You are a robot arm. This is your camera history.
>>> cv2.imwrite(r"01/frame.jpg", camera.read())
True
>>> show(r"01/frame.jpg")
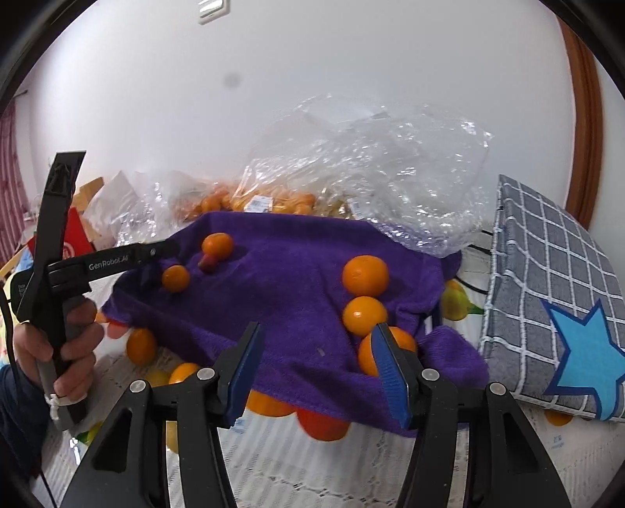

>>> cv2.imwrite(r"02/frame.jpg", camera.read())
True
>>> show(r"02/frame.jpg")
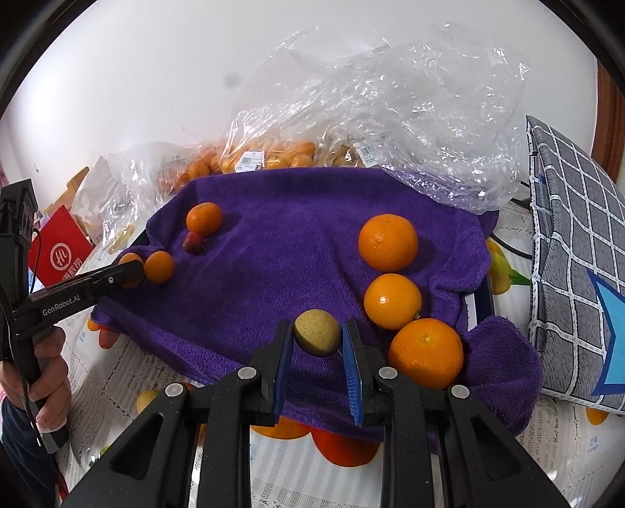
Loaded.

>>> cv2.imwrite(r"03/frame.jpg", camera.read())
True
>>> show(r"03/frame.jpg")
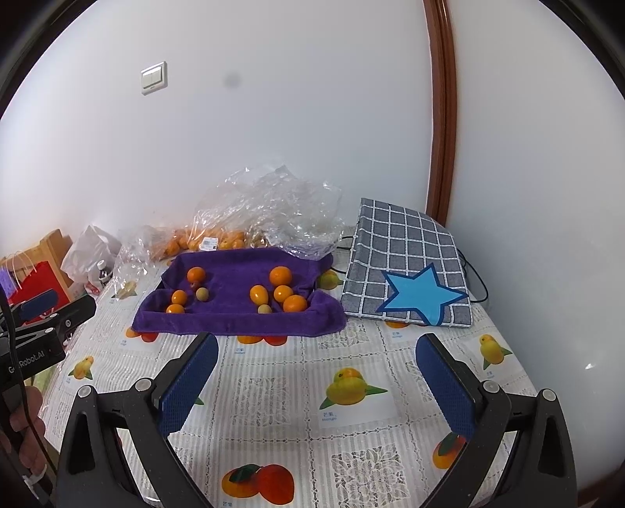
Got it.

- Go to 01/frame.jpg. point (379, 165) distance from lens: 0.31 m
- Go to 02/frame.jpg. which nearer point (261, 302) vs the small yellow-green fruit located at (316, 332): The small yellow-green fruit located at (316, 332)
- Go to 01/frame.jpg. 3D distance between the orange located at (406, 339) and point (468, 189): 0.20 m
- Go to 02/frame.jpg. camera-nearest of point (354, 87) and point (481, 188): Point (481, 188)
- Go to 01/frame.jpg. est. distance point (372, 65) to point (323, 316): 0.43 m
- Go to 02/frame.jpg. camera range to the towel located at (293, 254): 0.20 m
